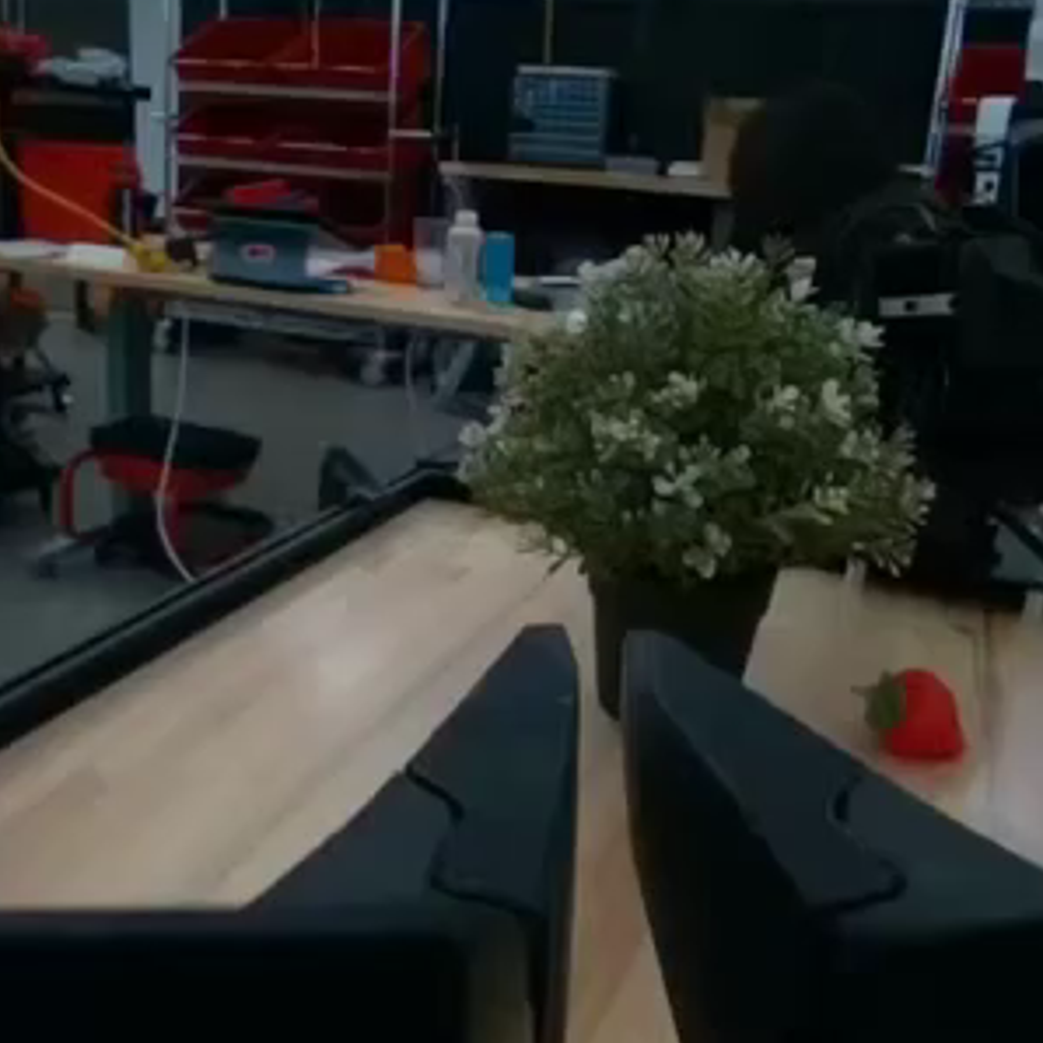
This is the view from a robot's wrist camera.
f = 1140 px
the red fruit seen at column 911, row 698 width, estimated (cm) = 4
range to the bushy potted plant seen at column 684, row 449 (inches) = 19
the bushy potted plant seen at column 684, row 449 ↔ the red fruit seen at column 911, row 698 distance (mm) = 167
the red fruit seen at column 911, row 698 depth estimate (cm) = 53
